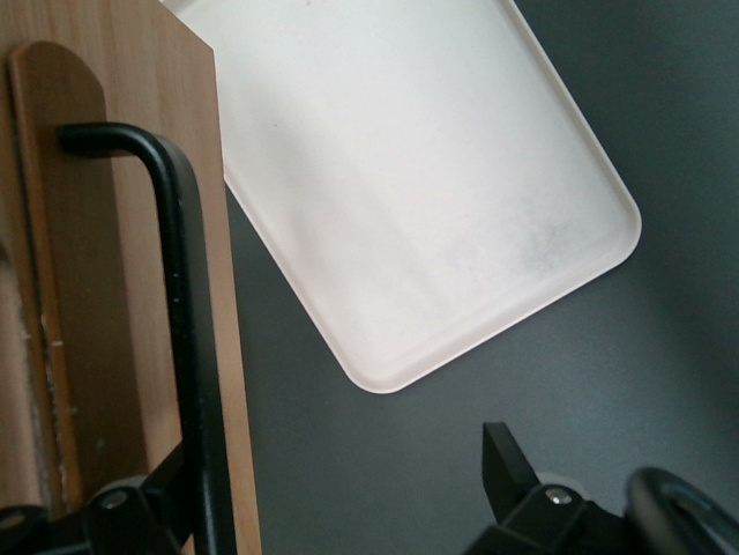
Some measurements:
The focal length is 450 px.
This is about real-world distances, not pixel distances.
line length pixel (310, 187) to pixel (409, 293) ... 12 centimeters.
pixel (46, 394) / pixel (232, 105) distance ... 32 centimeters.
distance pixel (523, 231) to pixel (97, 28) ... 30 centimeters.
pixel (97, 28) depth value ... 14 centimeters.
